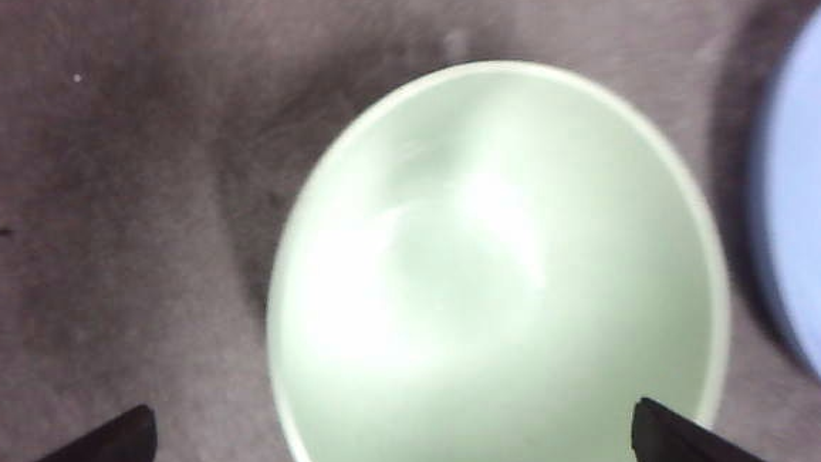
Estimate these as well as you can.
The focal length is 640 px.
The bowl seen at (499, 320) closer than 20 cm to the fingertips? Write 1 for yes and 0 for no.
1

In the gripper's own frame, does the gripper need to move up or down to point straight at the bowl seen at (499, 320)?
down

